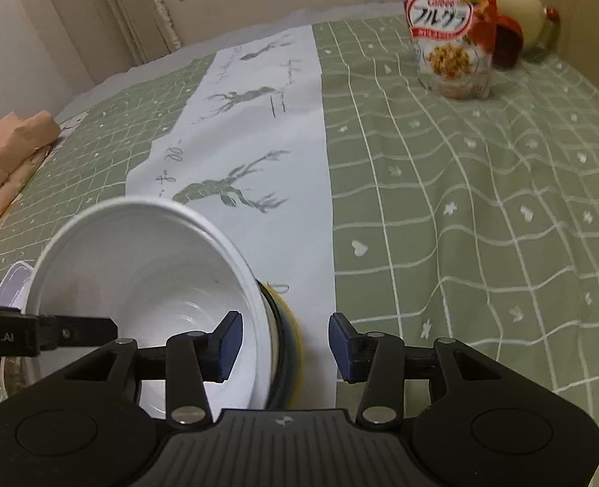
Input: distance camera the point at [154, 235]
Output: about 6.5 in
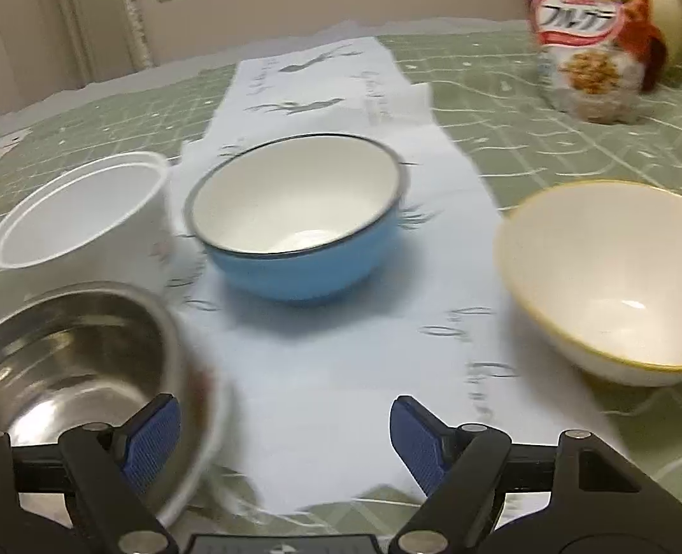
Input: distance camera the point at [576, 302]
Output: about 10.0 in
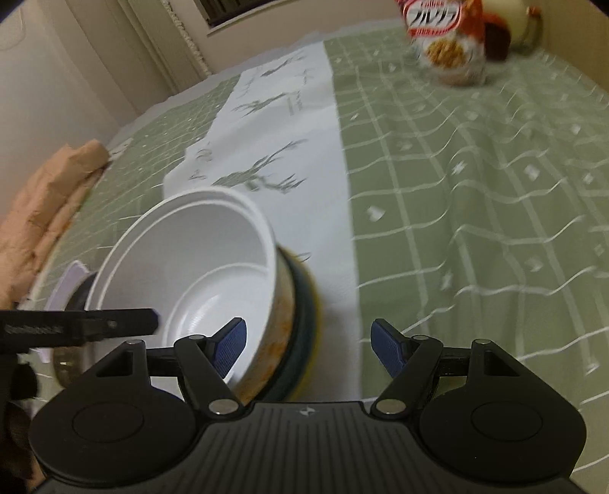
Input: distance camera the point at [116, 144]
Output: about 43.4 in
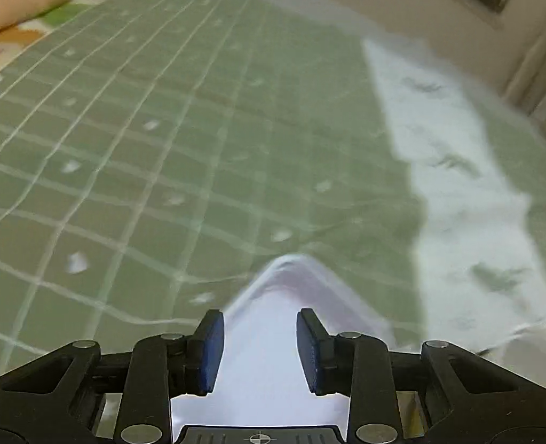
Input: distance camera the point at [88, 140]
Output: about 14.0 in
